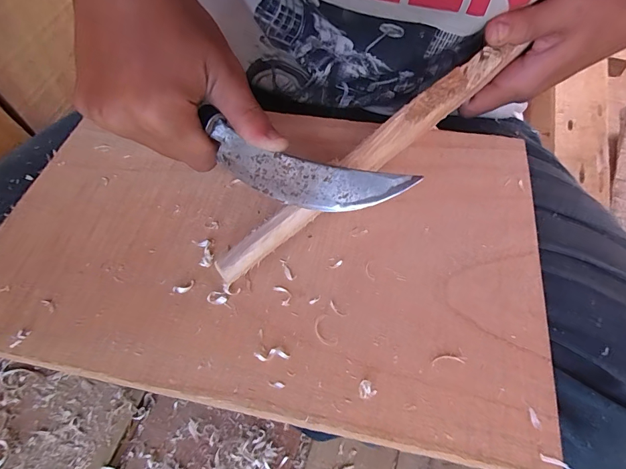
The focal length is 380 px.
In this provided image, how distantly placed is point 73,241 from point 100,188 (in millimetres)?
42

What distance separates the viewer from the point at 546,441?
16.4 centimetres

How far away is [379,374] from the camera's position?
18.4 cm

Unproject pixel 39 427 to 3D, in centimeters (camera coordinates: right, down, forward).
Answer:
(-27.5, 19.5, 38.2)

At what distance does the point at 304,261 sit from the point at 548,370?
0.442ft

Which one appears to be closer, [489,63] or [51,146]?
[489,63]

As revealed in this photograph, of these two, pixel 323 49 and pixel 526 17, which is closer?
pixel 526 17

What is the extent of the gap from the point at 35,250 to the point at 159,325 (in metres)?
0.100

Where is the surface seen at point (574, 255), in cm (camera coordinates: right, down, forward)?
(16.3, 1.3, 23.2)

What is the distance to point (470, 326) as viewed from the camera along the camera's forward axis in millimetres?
196

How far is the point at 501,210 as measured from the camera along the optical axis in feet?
0.764

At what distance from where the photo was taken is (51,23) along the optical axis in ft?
1.196

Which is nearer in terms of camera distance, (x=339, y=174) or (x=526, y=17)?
(x=339, y=174)

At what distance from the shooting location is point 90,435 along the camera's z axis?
0.379 metres

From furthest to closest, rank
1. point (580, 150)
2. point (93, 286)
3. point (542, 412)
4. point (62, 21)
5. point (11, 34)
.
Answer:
point (580, 150) → point (62, 21) → point (11, 34) → point (93, 286) → point (542, 412)

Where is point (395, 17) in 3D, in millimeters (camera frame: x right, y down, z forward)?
(54, -142, 248)

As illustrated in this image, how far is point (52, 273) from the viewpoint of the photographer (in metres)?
0.224

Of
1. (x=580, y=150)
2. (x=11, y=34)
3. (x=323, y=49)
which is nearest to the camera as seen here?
(x=323, y=49)

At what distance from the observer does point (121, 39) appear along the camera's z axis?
18.8cm

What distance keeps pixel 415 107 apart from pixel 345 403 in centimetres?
16.1

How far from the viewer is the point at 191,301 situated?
210 mm

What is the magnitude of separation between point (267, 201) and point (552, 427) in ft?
0.628

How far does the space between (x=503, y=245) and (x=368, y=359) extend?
0.345 feet
